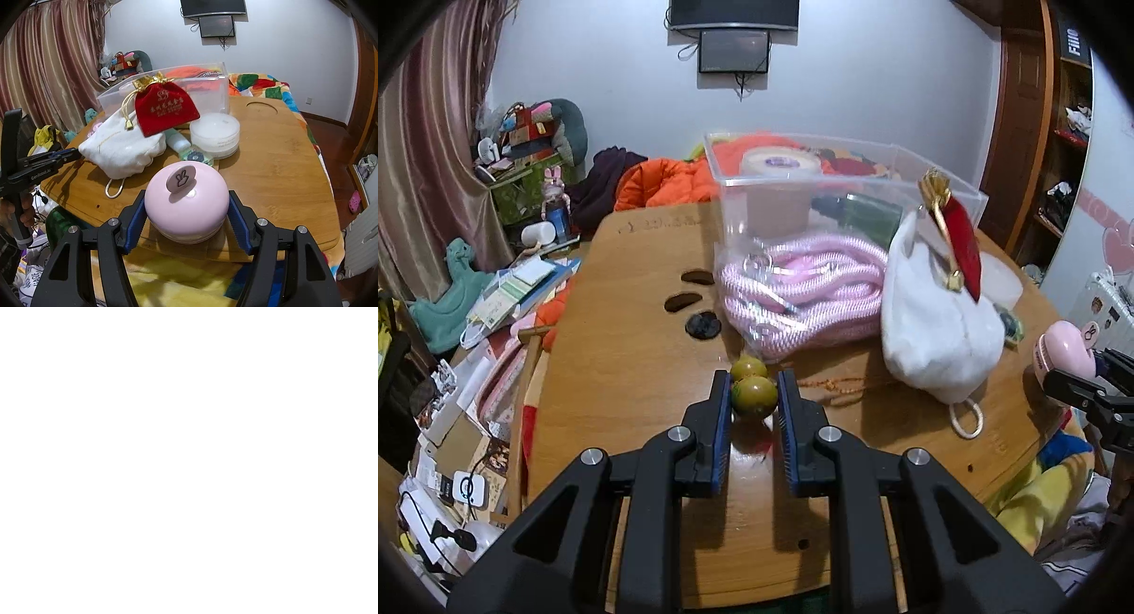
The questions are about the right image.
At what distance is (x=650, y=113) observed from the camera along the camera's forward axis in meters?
1.390

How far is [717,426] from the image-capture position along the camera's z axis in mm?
84

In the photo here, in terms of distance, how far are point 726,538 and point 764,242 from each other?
6.99 inches

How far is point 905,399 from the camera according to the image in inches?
5.52

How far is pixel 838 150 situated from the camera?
303 millimetres

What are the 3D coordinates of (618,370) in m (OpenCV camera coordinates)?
(-0.078, 0.037, 0.147)

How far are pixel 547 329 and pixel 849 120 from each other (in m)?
1.968

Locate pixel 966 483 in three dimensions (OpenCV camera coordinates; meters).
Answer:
(0.110, 0.094, 0.100)

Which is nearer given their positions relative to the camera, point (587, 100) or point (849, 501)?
point (849, 501)

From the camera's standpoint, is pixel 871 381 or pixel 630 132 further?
pixel 630 132

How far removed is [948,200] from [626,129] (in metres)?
1.867

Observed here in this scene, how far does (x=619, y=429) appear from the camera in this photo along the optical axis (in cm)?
12.2

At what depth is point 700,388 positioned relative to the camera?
0.470ft

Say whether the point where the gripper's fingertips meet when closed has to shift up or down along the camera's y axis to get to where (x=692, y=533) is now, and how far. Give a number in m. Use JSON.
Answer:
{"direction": "down", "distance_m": 0.059}

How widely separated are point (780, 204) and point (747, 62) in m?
1.668

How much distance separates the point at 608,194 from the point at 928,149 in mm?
2145

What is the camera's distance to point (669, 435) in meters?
0.076

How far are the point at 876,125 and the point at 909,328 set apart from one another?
2052 mm

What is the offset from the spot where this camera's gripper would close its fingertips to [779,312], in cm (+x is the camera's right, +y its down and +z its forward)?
(1.2, -3.1, 2.1)

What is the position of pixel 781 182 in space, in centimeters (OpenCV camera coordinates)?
(1.5, -7.5, 16.6)

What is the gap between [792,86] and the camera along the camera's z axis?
1387 mm

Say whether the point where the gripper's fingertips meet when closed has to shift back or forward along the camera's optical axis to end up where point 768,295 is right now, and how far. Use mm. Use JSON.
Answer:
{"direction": "forward", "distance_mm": 25}

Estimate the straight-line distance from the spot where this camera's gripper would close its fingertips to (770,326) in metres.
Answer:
0.028

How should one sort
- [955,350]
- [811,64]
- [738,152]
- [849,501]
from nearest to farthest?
[849,501] < [955,350] < [738,152] < [811,64]

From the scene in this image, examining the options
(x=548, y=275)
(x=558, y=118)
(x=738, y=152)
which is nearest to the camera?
(x=738, y=152)

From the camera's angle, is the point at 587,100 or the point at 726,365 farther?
the point at 587,100

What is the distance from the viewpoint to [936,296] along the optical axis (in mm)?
132
